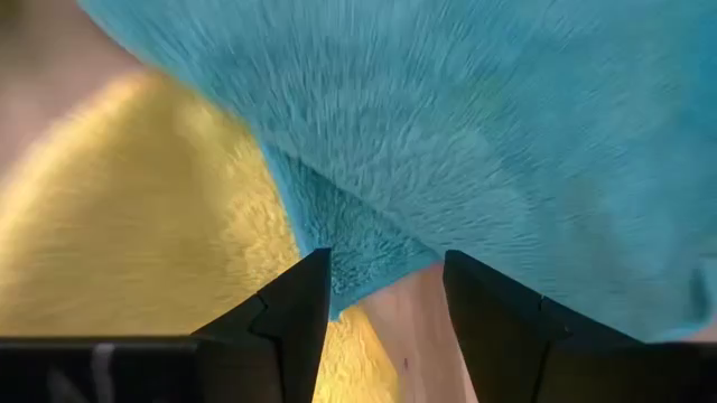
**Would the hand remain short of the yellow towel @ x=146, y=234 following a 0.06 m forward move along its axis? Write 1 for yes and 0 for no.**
0

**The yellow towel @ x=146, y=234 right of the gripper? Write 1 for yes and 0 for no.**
0

